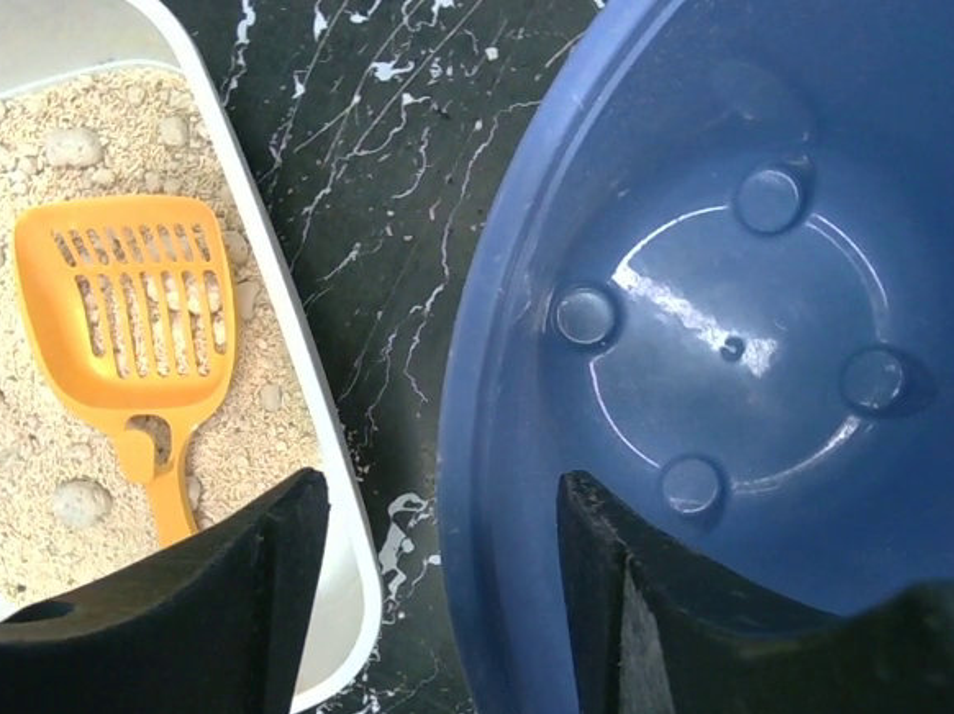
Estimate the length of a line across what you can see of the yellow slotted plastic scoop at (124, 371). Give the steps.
True size ≈ 9.5 cm
Opposite edges: (50, 383), (233, 356)
Apparent size = sqrt((233 - 50)^2 + (383 - 356)^2) = 185 px
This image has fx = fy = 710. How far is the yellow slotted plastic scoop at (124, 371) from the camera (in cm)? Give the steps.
Distance from the camera = focal length * true size / apparent size = 710 * 9.5 / 185 = 36.5 cm
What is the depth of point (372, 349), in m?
0.395
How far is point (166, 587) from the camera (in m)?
0.084
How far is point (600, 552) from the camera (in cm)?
10.1
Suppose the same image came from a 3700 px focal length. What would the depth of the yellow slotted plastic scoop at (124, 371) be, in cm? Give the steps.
Distance from the camera = focal length * true size / apparent size = 3700 * 9.5 / 185 = 190.0 cm
